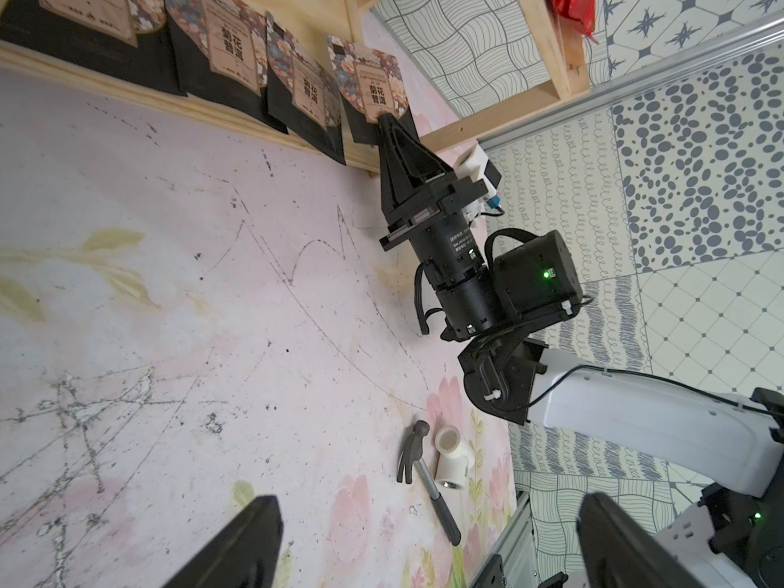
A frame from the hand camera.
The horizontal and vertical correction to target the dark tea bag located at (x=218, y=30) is 14 centimetres to the left and 14 centimetres up.
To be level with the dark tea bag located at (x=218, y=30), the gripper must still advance 22 centimetres.
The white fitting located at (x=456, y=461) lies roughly 36 centimetres from the fingertips.
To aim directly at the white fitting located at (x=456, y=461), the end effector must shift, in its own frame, down.
